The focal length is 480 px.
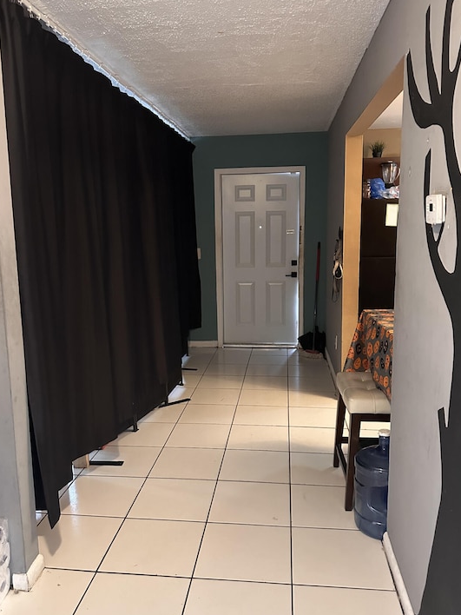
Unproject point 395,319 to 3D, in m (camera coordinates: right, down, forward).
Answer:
(0.64, 0.05, 1.90)

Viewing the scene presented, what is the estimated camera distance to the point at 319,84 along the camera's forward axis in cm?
324

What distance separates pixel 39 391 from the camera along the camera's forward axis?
1863 millimetres

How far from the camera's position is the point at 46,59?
1.98 meters

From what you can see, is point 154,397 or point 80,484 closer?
point 80,484

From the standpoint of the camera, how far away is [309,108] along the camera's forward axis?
3.90 m

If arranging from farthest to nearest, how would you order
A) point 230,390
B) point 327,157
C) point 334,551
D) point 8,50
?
point 327,157, point 230,390, point 334,551, point 8,50

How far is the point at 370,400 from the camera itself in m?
2.26

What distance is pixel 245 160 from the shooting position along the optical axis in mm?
5060

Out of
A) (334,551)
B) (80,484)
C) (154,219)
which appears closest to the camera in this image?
(334,551)

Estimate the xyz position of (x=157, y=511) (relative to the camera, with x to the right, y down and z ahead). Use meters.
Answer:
(-0.35, 0.99, 2.34)

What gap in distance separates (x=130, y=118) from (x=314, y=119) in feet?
6.76

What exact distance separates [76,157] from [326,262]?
3329 mm

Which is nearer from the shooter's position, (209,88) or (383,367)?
(383,367)

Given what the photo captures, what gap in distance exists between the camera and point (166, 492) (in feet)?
8.18

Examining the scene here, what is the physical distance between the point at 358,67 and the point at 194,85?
40.8 inches

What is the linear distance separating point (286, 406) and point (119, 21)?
2664mm

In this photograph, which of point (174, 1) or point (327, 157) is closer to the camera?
point (174, 1)

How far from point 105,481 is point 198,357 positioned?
2523 mm

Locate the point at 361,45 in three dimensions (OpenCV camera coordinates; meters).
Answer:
(0.69, -1.37, 2.55)

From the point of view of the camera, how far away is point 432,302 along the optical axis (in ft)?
4.75

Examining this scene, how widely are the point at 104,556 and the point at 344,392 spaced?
1.31m

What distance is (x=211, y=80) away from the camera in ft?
10.1
